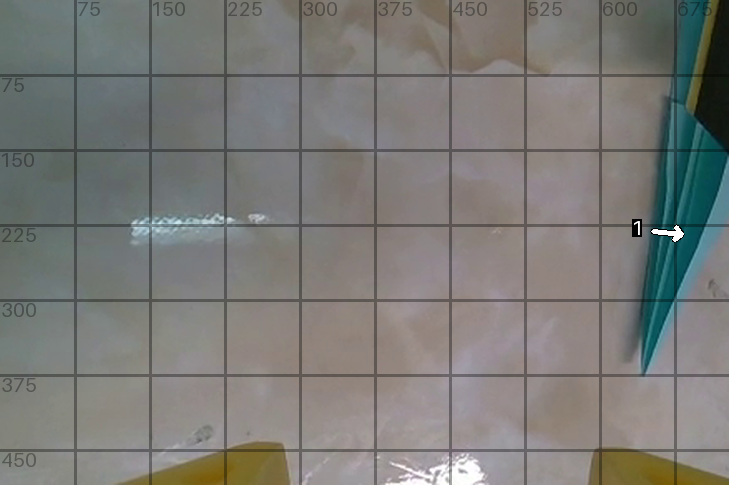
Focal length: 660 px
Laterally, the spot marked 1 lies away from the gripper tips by 81 millimetres right.
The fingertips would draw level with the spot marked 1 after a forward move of 128 millimetres.
